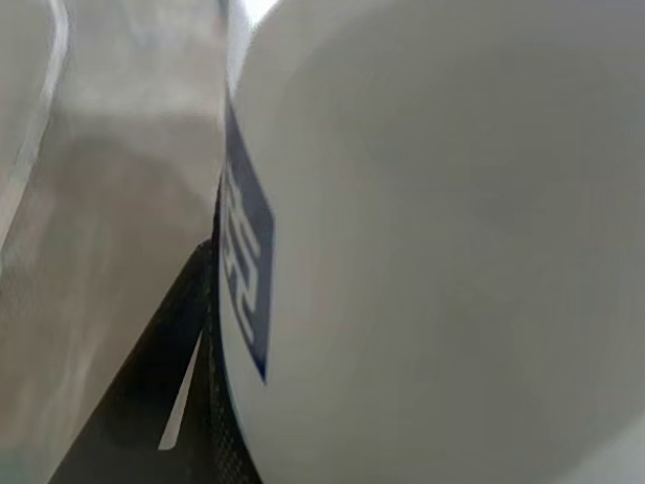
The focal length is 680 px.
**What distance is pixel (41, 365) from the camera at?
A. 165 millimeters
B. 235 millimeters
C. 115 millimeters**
B.

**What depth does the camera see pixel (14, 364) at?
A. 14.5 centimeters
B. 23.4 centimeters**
B.

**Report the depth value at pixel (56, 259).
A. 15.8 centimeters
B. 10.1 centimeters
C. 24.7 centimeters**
C.

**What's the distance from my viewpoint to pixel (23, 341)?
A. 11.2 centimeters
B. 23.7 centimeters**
B.

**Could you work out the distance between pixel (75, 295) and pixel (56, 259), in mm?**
15 millimeters

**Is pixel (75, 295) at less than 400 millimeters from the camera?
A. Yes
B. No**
A.

